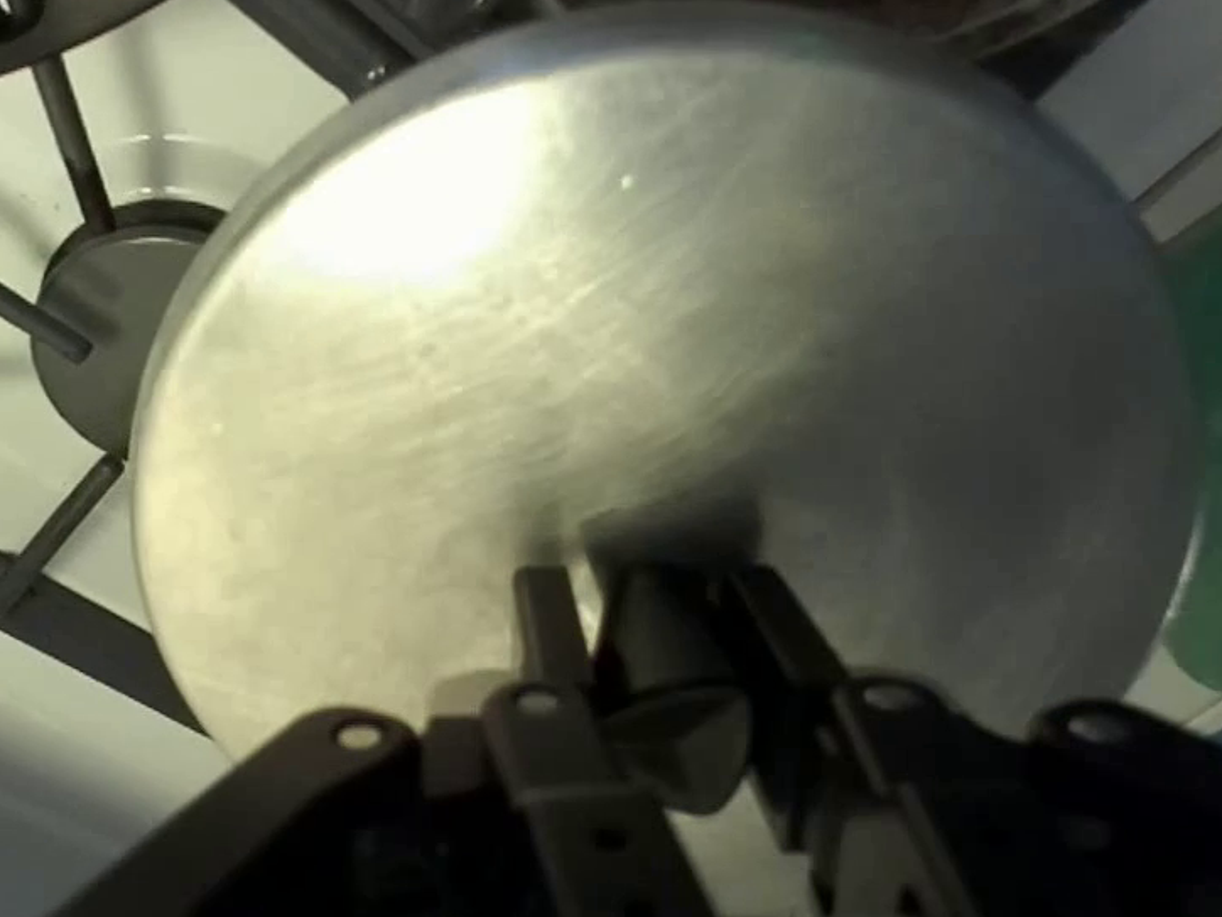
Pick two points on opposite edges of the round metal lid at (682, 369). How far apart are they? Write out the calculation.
Real size: about 12.9 cm
Endpoints: (148, 384), (1177, 357)
Size in the image = sqrt((1177 - 148)^2 + (384 - 357)^2) = 1029 px
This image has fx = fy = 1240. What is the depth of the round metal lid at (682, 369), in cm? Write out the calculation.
Distance from the camera = focal length * real size / size in the image = 1240 * 12.9 / 1029 = 15.5 cm
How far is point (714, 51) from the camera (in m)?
0.14
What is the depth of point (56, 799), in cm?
46.5
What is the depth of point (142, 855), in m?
0.10
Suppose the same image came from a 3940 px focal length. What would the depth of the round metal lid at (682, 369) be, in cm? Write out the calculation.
Distance from the camera = focal length * real size / size in the image = 3940 * 12.9 / 1029 = 49.4 cm
